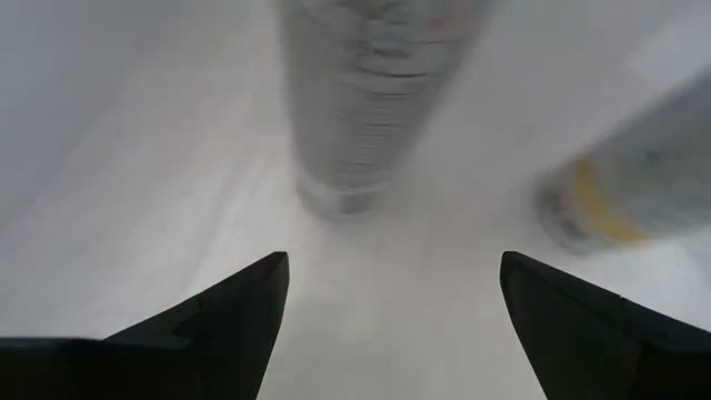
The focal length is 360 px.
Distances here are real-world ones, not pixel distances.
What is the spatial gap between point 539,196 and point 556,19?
162 mm

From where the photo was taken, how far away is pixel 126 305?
6.92 inches

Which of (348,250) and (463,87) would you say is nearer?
(348,250)

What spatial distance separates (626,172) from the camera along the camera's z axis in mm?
155

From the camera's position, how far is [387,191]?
0.704 feet

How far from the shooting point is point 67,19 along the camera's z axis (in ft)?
0.731

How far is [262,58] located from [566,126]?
0.695 ft

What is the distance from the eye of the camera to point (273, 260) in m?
0.097

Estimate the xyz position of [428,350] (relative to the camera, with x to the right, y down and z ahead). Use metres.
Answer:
(0.037, 0.077, 0.188)

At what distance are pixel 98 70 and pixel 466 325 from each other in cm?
26.1

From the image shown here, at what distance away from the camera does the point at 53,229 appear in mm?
182

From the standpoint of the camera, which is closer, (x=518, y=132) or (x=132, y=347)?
(x=132, y=347)

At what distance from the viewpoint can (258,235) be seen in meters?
0.196

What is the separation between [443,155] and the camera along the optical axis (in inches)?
8.99

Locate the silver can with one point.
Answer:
(361, 100)

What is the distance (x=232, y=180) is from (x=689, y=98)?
8.18 inches

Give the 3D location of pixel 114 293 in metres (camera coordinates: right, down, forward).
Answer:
(-0.121, 0.044, 0.176)

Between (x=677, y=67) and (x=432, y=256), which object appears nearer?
(x=432, y=256)
